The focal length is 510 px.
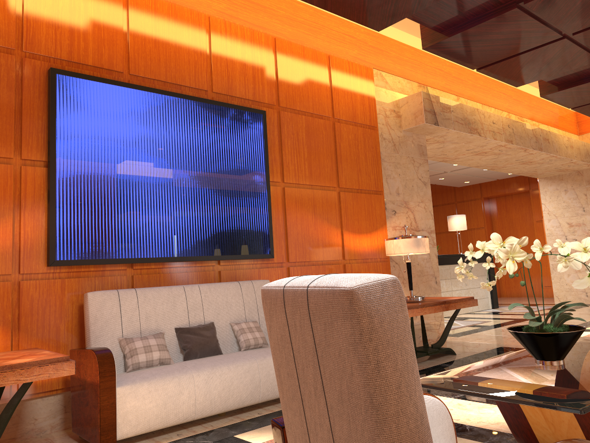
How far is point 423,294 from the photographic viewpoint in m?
6.46

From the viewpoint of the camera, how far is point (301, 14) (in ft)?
18.8

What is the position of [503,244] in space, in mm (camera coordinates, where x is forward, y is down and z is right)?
(2454, 208, 1004)

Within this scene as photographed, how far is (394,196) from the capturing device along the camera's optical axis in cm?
636

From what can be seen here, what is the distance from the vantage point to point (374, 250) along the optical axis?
590 centimetres

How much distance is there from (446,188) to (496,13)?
1015 cm

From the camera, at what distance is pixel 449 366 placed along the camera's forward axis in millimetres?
4900

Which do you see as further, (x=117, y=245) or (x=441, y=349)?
(x=441, y=349)

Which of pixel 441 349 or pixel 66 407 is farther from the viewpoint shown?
pixel 441 349

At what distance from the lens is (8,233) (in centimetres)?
346

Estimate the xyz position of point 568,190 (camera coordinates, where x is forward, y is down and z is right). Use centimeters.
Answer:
(1090, -23, 585)

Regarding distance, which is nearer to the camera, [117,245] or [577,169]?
[117,245]

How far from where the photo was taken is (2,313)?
3368mm

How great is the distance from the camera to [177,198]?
4.28 m

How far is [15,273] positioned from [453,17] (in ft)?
14.6

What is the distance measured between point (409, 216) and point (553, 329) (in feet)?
14.0

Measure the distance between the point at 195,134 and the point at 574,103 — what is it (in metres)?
6.21

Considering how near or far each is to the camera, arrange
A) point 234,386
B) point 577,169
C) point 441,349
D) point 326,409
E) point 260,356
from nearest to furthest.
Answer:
point 326,409 → point 234,386 → point 260,356 → point 441,349 → point 577,169

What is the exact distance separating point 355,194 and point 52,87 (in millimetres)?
3314

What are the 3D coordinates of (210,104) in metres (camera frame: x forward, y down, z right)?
(4.64, -0.88, -0.77)

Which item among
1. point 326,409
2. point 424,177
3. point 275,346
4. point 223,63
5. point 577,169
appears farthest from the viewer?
point 577,169

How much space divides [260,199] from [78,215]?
1.69 m

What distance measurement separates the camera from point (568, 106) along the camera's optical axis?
7963 millimetres
